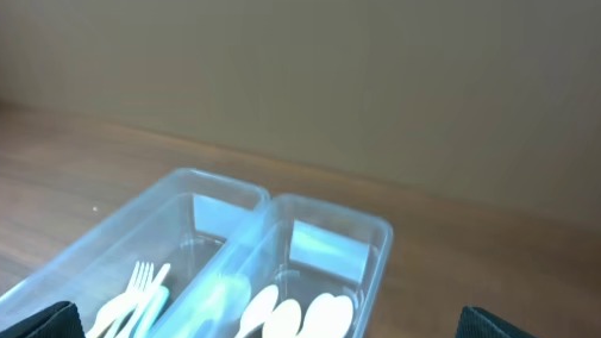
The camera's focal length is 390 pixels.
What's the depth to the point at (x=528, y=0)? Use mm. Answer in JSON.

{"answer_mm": 478}

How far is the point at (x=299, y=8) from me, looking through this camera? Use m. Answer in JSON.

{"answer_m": 0.567}

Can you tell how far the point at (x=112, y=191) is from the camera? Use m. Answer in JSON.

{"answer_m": 0.590}

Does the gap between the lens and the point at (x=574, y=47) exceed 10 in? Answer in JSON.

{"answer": true}

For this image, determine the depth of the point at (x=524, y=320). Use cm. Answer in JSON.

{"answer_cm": 42.9}

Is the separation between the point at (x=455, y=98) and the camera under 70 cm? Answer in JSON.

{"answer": true}

